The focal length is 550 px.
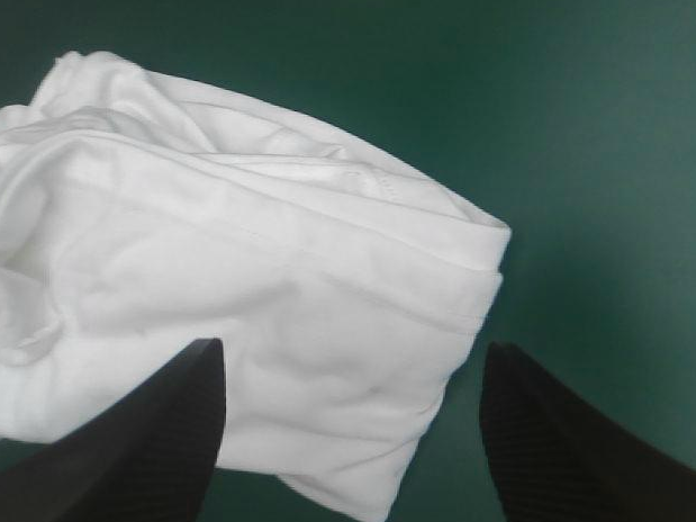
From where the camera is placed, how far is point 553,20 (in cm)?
20.8

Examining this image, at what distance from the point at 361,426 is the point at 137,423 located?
5.86 inches

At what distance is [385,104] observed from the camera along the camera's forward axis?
0.233 m

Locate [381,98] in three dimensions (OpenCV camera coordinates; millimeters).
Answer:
(14, -69, 233)

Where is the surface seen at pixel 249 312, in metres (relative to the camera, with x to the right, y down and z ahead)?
(-0.038, 0.019, 0.213)

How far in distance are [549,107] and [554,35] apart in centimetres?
2.7

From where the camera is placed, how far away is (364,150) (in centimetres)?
23.2

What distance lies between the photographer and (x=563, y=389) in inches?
3.87

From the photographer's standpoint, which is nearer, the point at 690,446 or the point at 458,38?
the point at 690,446

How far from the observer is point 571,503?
0.080 meters

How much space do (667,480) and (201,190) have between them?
17.4 centimetres

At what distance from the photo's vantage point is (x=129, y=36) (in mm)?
285

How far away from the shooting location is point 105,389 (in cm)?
21.2

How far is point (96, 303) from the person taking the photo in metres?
0.211

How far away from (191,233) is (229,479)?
12.1 cm

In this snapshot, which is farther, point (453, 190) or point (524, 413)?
point (453, 190)

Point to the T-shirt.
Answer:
[269, 261]
